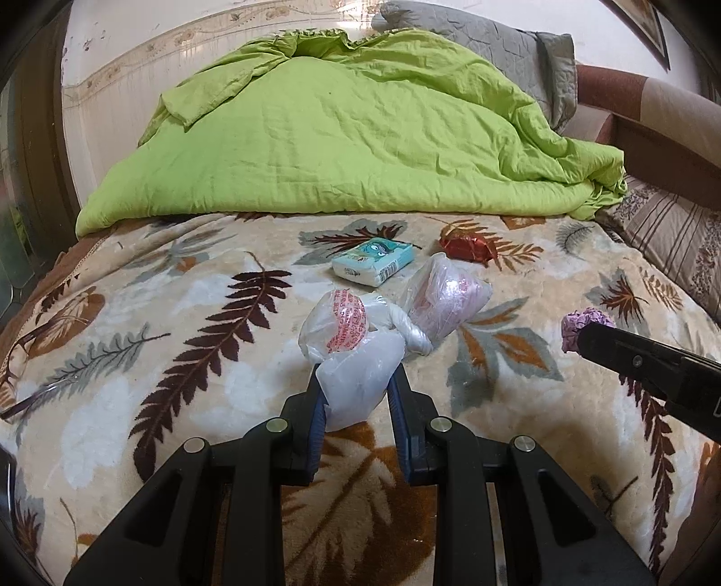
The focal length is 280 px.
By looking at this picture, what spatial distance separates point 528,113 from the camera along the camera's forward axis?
0.447 metres

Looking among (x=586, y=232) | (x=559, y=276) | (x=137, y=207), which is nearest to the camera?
(x=559, y=276)

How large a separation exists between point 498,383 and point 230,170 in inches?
17.90

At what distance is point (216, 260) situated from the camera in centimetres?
27.3

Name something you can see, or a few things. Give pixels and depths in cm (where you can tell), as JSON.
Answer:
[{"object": "leaf-patterned blanket", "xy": [189, 325], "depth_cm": 20.2}, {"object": "rumpled green duvet", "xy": [352, 135], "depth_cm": 42.9}, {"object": "striped pillow", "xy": [671, 238]}, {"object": "teal tissue pack", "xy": [373, 260], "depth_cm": 25.4}, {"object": "red foil wrapper", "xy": [468, 248], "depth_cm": 29.9}, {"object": "knotted white plastic bag", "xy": [355, 355], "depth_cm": 10.3}]

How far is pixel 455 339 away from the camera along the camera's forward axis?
0.700ft

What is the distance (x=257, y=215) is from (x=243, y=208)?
0.027 m

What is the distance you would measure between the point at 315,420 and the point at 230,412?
10.3 cm

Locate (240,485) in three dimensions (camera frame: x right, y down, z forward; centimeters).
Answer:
(-2.9, 4.6, 5.2)

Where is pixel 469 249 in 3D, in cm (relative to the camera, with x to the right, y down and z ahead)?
(12.7, -5.8, 29.9)

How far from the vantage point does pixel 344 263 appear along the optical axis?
257 mm

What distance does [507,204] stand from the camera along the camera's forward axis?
0.416 metres

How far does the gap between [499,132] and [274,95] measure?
0.475m

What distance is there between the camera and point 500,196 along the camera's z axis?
0.413m

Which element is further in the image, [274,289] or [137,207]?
[137,207]

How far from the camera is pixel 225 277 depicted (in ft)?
0.832

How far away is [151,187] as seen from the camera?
352 millimetres

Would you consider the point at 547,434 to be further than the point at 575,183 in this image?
No
